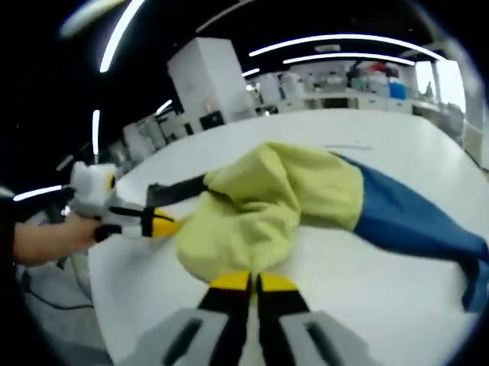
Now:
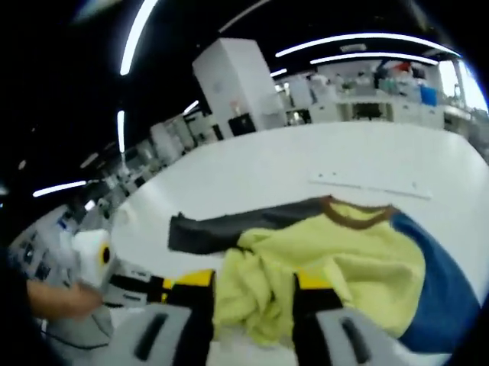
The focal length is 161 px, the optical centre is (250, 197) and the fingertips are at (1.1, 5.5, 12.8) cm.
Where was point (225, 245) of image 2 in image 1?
[193, 189]
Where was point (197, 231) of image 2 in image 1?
[171, 187]
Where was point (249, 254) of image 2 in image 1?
[212, 187]
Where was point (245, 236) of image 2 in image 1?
[208, 175]
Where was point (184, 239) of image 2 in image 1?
[160, 198]
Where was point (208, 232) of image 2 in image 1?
[180, 184]
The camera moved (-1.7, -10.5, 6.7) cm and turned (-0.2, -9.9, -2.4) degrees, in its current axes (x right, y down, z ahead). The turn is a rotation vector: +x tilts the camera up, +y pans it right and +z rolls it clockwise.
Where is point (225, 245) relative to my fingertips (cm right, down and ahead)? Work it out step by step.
Same point in image 1: (193, 189)
Lens distortion: small
With the camera's turn undone = (193, 189) rotated by (0.2, 9.9, 2.4) degrees = (223, 187)
Parallax in y = 187 - 245 = -58 px
Pixels from centre = 187 - 197 = -10 px
Depth = (focal length × move down - pixels from centre × move ahead) / parallax = (161 × (-10.5) - (-10) × 6.7) / (-58) = (-1690.5 - (-67)) / (-58) = -1623.5 / (-58) = 28.0 cm
Right of the camera ≈ -4.6 cm
Down from the camera ≈ 8.7 cm
From the fingertips = (right, down, depth) - fingertips = (-4.6, 8.7, 28.0) - (1.1, 5.5, 12.8) = (-5.7, 3.2, 15.2) cm
Between the fingers? no
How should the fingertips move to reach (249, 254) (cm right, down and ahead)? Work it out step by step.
Same point in image 1: (212, 187)
Lens distortion: small
With the camera's turn undone = (212, 187) rotated by (0.2, 9.9, 2.4) degrees = (241, 186)
Parallax in y = 186 - 254 = -68 px
Pixels from centre = 186 - 197 = -11 px
Depth = (focal length × move down - pixels from centre × move ahead) / parallax = (161 × (-10.5) - (-11) × 6.7) / (-68) = (-1690.5 - (-73.7)) / (-68) = -1616.8 / (-68) = 23.8 cm
Right of the camera ≈ -0.2 cm
Down from the camera ≈ 8.7 cm
From the fingertips = (right, down, depth) - fingertips = (-0.2, 8.7, 23.8) - (1.1, 5.5, 12.8) = (-1.3, 3.2, 11.0) cm
Between the fingers? no
